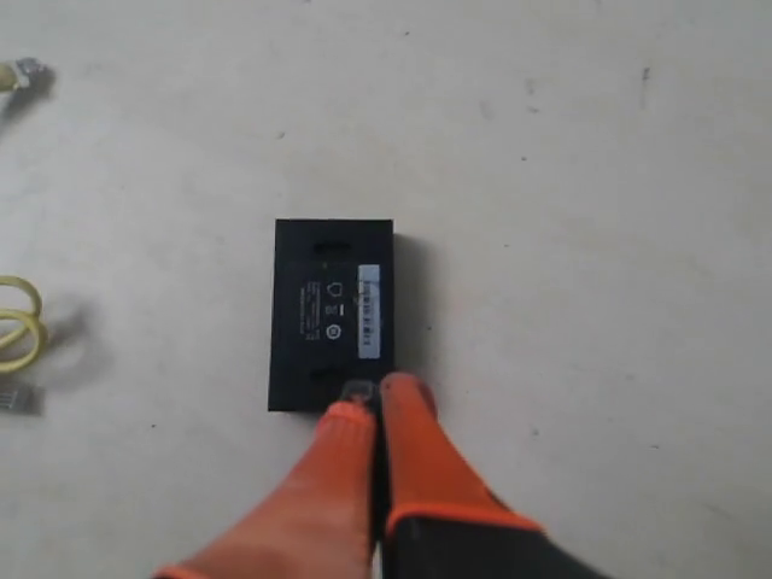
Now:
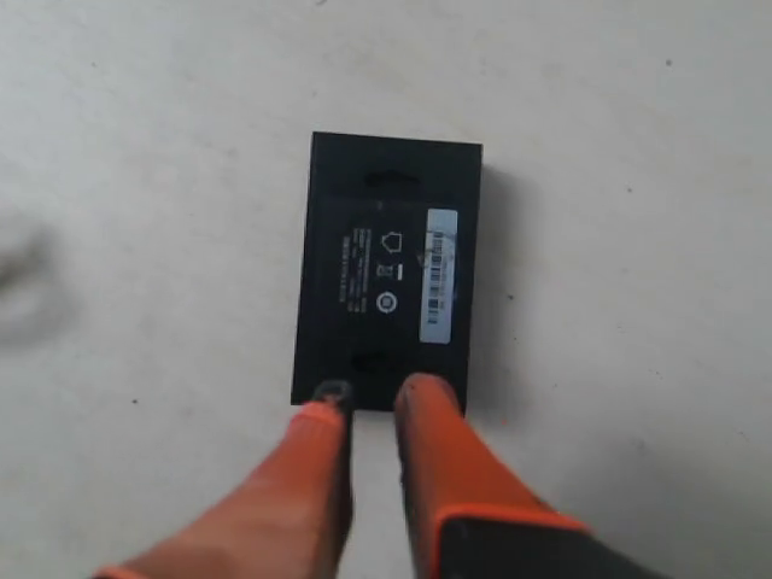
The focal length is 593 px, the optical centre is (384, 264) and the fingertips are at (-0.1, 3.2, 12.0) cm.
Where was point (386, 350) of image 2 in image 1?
[335, 365]
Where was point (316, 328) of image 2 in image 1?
[284, 353]
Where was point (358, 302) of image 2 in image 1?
[313, 332]
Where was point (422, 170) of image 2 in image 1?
[353, 239]
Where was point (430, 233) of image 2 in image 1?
[361, 281]
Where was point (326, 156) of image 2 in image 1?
[285, 235]
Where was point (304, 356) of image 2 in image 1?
[276, 375]
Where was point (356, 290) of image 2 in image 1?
[311, 324]
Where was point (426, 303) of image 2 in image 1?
[361, 330]
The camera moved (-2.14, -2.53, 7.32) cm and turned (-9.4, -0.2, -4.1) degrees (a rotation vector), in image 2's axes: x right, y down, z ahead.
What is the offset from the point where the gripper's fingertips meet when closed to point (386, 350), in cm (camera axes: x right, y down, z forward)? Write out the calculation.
Match in image 1: (335, 365)
Lens distortion: small
Without the rotation = (335, 365) rotated by (9.4, 0.2, 4.1) degrees = (334, 263)
Parallax in y = 263 - 350 = -87 px
Pixels from centre = 263 - 264 = -1 px
Depth = (focal length * move down - pixels from centre * move ahead) / parallax = (593 * (-2.53) - (-1) * 7.32) / (-87) = (-1500.29 - (-7.32)) / (-87) = -1492.97 / (-87) = 17.2 cm
Right of the camera = (x - centre x) * depth / focal length = (386 - 384) * 17.2 / 593 = 0.1 cm
Down from the camera = (y - centre y) * depth / focal length = (350 - 264) * 17.2 / 593 = 2.5 cm
Offset = (right, down, depth) - fingertips = (0.1, 2.5, 17.2) - (-0.1, 3.2, 12.0) = (0.2, -0.7, 5.2) cm
Would the fingertips close on that exact spot? no
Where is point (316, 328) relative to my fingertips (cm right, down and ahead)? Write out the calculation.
Match in image 1: (284, 353)
Lens distortion: small
Without the rotation = (284, 353) rotated by (9.4, 0.2, 4.1) degrees = (285, 248)
Parallax in y = 248 - 328 = -80 px
Pixels from centre = 248 - 264 = -16 px
Depth = (focal length * move down - pixels from centre * move ahead) / parallax = (593 * (-2.53) - (-16) * 7.32) / (-80) = (-1500.29 - (-117.12)) / (-80) = -1383.17 / (-80) = 17.3 cm
Right of the camera = (x - centre x) * depth / focal length = (316 - 384) * 17.3 / 593 = -2.0 cm
Down from the camera = (y - centre y) * depth / focal length = (328 - 264) * 17.3 / 593 = 1.9 cm
Offset = (right, down, depth) - fingertips = (-2.0, 1.9, 17.3) - (-0.1, 3.2, 12.0) = (-1.9, -1.3, 5.3) cm
Would the fingertips close on that exact spot? no
